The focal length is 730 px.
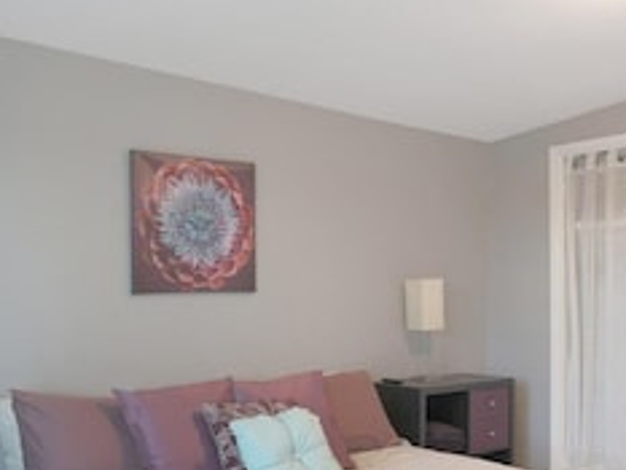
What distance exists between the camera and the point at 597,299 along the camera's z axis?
4.17 metres

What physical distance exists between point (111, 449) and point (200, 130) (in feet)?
5.05

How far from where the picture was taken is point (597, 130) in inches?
166

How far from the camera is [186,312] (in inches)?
136

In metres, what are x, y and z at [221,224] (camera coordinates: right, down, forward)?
(-0.41, -0.03, 3.56)

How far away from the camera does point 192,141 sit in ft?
11.6

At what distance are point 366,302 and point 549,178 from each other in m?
1.41

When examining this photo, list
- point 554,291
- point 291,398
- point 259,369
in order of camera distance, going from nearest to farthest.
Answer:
point 291,398
point 259,369
point 554,291

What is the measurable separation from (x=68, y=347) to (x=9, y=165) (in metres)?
0.76

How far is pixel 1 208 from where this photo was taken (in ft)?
9.89

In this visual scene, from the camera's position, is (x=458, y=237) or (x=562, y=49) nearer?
(x=562, y=49)

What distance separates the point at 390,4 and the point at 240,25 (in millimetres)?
603

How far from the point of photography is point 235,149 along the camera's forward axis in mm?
3658

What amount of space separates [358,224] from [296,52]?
113 cm

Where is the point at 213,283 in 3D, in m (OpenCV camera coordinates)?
(-0.45, 0.24, 3.51)

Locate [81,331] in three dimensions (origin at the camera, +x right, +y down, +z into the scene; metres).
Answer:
(-0.95, 0.42, 3.15)

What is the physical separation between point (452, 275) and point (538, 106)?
1144mm

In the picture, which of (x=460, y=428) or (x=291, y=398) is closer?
(x=291, y=398)

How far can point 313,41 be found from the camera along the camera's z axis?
323 cm

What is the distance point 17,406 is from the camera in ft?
8.98

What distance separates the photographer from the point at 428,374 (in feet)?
14.2

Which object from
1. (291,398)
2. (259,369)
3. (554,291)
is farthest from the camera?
(554,291)

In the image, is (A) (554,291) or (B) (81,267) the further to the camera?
(A) (554,291)
